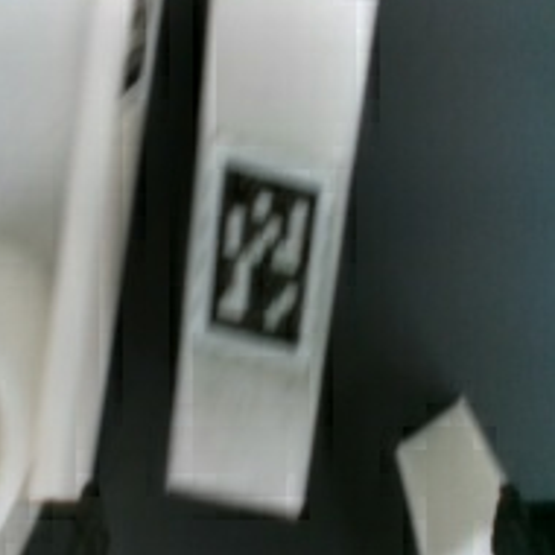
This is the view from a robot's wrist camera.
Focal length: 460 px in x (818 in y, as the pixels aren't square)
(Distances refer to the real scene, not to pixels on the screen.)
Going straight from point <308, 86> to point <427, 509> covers 2.9 in.
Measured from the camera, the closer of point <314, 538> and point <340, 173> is point <340, 173>.
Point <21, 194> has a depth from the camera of 4.6 in.
